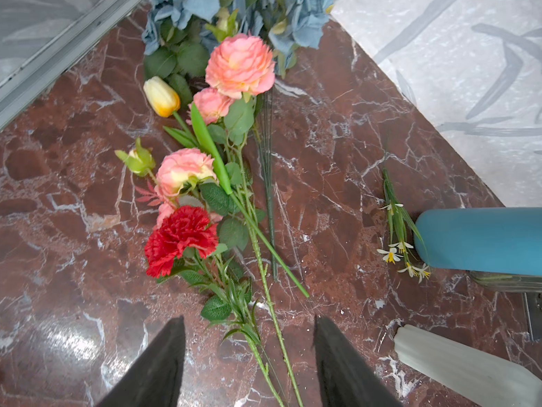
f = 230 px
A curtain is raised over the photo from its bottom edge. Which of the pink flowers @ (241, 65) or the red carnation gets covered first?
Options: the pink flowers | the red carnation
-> the red carnation
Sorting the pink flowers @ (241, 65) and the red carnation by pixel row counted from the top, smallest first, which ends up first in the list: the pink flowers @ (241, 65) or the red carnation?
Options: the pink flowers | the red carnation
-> the pink flowers
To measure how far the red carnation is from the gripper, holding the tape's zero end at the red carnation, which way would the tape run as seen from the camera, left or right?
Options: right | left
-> right
